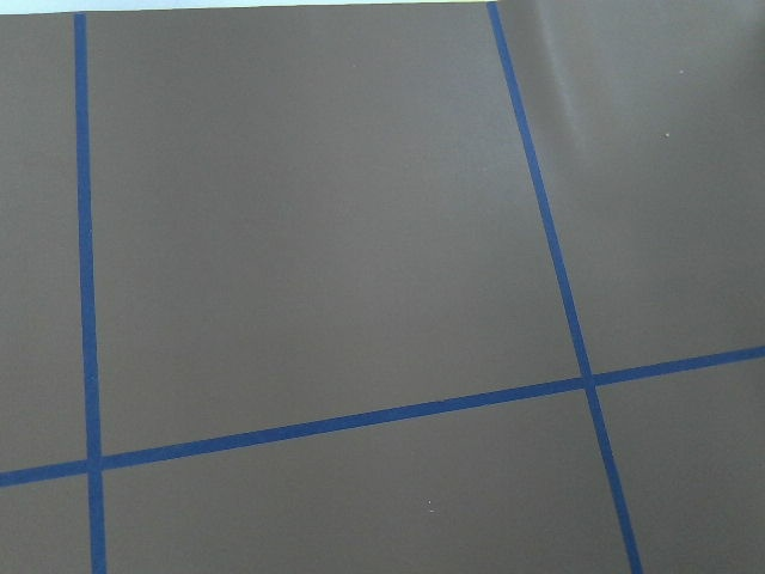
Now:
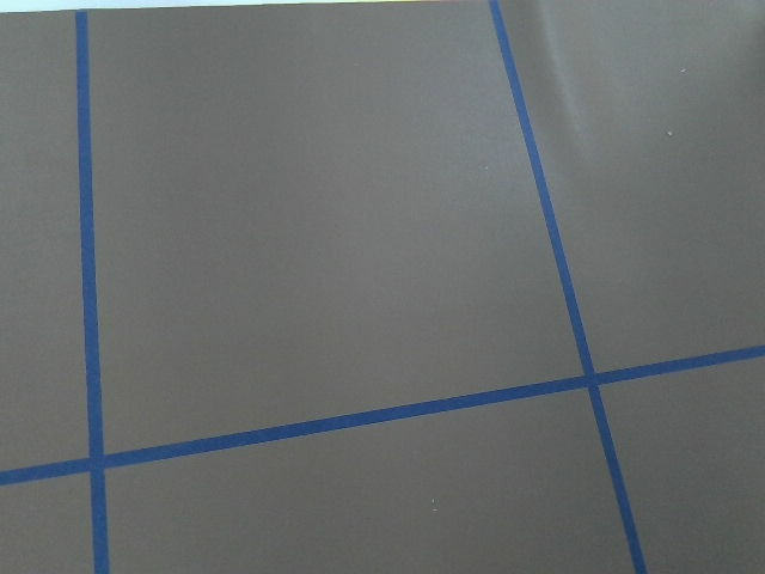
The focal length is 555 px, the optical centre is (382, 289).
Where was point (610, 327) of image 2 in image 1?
[607, 328]
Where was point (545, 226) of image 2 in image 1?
[543, 228]
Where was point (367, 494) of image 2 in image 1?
[365, 495]
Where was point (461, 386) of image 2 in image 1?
[459, 388]
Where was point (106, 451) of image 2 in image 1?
[104, 453]
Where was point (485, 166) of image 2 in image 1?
[483, 168]
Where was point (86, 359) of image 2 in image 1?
[84, 360]
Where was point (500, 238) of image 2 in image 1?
[498, 240]
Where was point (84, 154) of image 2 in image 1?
[82, 156]
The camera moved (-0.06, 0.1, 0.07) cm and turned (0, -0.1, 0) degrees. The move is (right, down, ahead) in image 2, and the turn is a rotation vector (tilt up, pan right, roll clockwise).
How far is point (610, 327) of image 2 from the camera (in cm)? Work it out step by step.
In image 1: (607, 328)
Lens distortion: small
With the camera's turn undone = (607, 328) rotated by (0, 0.1, 0) degrees = (608, 328)
Disparity in x = 608 - 610 = -2 px, too small to triangulate
Depth ~ 50.1 cm
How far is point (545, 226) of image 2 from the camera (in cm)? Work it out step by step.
In image 1: (543, 228)
Lens distortion: small
With the camera's turn undone = (543, 228) rotated by (0, 0.1, 0) degrees = (544, 228)
Disparity in y = 228 - 226 = 2 px, too small to triangulate
Depth ~ 51.8 cm
